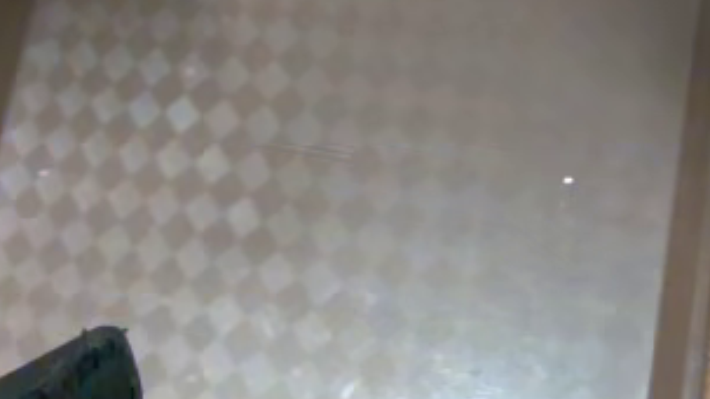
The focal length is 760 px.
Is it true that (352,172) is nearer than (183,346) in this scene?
Yes

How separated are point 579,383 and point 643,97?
0.098m

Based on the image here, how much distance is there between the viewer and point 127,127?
1.064 ft

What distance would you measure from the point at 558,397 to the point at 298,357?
9.4cm

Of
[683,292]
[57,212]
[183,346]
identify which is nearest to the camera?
[683,292]

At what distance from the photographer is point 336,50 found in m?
0.292

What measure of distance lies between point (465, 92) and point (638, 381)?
0.114m

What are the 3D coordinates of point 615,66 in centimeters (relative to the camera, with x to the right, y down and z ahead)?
(9.0, -4.5, 25.0)

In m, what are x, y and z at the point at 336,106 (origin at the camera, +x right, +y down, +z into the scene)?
(-0.006, -0.035, 0.290)

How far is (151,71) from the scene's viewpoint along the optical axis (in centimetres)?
32.3

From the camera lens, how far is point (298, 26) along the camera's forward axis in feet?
0.979

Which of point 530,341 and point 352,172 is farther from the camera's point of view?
point 352,172

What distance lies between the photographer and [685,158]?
0.239 meters

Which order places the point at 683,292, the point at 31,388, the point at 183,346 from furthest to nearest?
the point at 183,346
the point at 683,292
the point at 31,388

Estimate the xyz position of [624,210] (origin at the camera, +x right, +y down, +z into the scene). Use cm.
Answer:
(9.0, 0.4, 24.6)

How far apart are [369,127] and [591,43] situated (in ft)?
0.285

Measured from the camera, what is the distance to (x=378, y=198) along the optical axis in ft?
0.922

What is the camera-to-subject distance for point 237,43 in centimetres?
30.8

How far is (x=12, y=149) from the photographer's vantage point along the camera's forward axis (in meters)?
0.345

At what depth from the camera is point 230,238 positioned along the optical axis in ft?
0.992

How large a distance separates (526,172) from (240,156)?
0.111 meters

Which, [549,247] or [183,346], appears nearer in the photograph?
[549,247]

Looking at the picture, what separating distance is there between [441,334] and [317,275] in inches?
2.00
